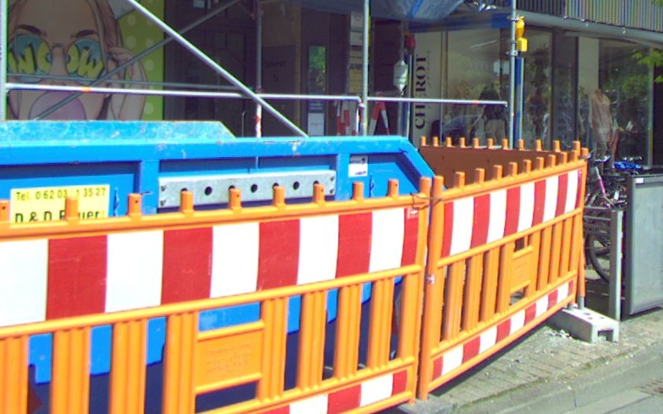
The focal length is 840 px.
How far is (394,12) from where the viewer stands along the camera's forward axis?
8.13m

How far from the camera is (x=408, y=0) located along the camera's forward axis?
26.5 ft

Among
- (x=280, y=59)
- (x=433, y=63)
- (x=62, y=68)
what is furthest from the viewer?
(x=433, y=63)

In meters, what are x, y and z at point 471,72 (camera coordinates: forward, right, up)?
(12.95, 2.17, 2.01)

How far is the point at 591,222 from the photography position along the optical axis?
634cm

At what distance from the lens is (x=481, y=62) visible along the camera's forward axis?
13086 mm

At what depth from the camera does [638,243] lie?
5.95 meters

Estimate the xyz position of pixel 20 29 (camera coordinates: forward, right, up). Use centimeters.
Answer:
(756, -287, 157)

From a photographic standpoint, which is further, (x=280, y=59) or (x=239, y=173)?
(x=280, y=59)

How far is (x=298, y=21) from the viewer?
959cm

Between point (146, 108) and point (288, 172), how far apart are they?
4.91 meters

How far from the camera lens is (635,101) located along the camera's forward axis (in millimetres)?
16470

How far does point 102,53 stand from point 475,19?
386cm

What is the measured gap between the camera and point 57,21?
7.80 metres

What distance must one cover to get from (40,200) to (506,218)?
2.58 metres

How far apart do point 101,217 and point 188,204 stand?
0.38m

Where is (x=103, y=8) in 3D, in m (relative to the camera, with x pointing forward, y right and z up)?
(8.11, -2.26, 1.89)

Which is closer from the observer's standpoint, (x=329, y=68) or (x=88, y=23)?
(x=88, y=23)

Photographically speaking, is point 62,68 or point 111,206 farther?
point 62,68

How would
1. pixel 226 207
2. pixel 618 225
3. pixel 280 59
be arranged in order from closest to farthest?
pixel 226 207 < pixel 618 225 < pixel 280 59

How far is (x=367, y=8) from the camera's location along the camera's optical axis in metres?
7.18

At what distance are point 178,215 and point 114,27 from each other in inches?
196

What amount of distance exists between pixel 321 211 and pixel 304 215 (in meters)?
0.17
